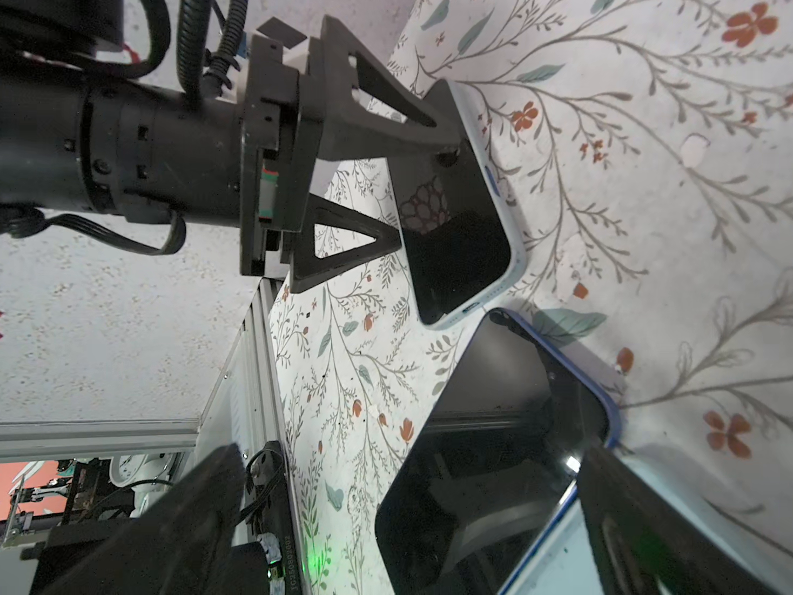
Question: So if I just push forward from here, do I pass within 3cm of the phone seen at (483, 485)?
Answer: No

